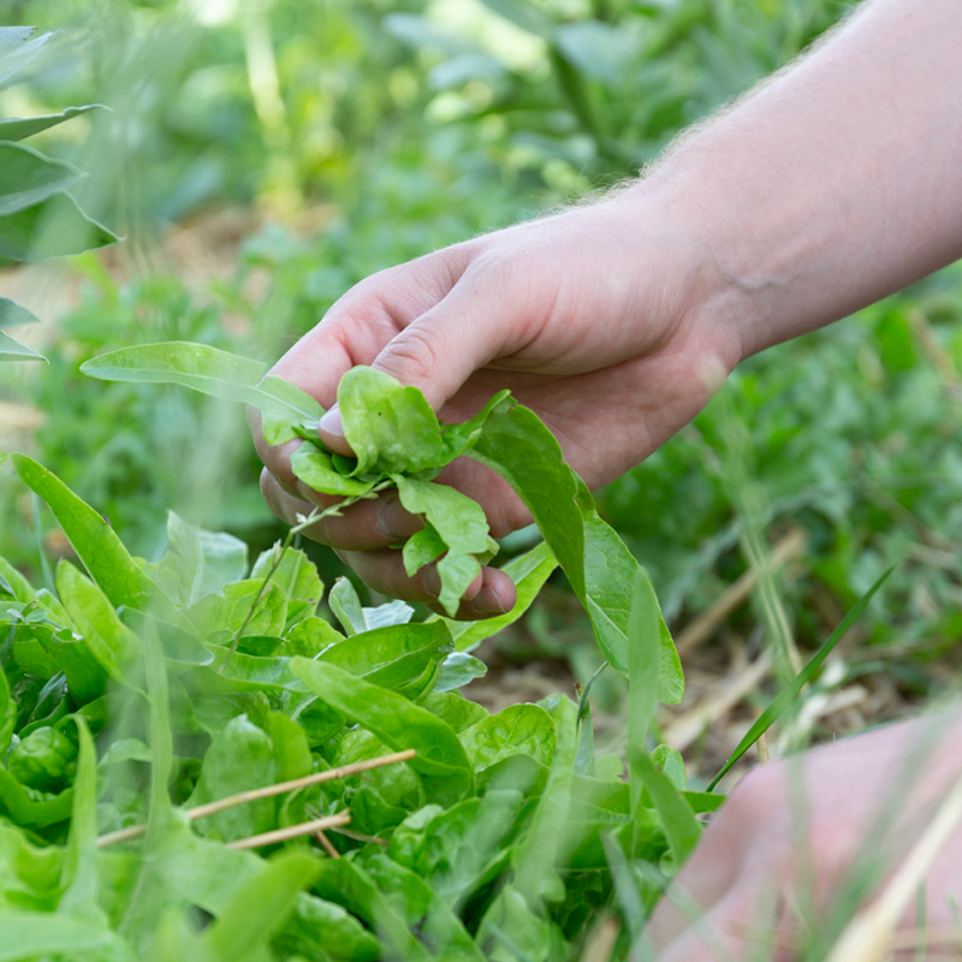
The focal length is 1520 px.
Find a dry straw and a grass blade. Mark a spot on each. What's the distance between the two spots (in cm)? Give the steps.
Dry straw: pixel (268, 794), depth: about 47.9 cm
Grass blade: pixel (797, 682), depth: about 49.4 cm
Offset in the image plane: about 17.3 cm
Depth offset = 49.4 - 47.9 = 1.5 cm
Distance = sqrt(offset in the image plane^2 + depth offset^2) = sqrt(17.3^2 + 1.5^2) = 17.4 cm
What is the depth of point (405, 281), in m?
0.719
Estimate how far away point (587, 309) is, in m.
0.693
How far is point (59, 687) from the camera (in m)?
0.528
